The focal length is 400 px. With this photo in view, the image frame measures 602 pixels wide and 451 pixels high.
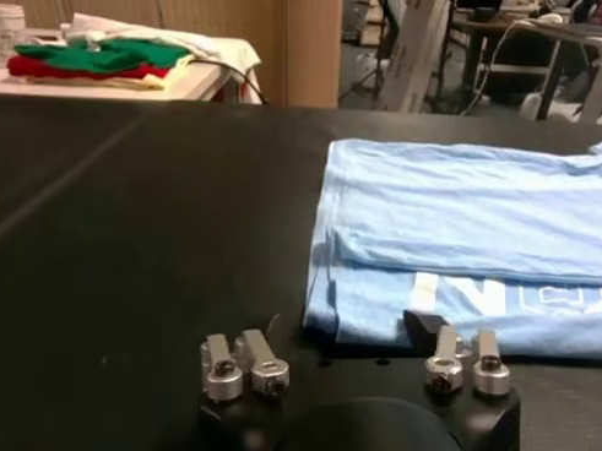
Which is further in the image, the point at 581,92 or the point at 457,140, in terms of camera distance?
the point at 581,92

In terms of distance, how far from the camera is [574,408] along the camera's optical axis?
7.47 inches

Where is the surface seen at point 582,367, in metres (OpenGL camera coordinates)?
(0.156, -0.078, -0.210)

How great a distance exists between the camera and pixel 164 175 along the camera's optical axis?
0.396 metres

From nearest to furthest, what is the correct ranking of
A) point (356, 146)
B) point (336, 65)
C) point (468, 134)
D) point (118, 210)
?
1. point (118, 210)
2. point (356, 146)
3. point (468, 134)
4. point (336, 65)

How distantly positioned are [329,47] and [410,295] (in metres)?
1.328

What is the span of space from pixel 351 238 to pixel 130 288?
152 millimetres

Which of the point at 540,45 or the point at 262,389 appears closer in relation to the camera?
the point at 262,389

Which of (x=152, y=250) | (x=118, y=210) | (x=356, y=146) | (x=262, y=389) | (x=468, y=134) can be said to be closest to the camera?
(x=262, y=389)

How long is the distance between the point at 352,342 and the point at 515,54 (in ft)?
13.036

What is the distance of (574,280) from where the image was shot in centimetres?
25.8

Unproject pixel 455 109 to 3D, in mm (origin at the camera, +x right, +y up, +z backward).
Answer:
(873, 653, -2214)

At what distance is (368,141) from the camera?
455 mm

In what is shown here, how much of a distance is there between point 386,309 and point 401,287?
0.025m

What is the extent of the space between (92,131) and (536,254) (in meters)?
0.479

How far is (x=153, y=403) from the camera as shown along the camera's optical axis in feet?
0.642

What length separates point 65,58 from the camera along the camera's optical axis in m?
0.638

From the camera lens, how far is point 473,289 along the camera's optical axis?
253mm

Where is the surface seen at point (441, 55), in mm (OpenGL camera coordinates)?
(759, 912, -2112)

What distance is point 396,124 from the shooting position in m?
0.526

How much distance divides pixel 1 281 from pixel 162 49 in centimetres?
60.8

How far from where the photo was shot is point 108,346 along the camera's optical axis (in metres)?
0.225
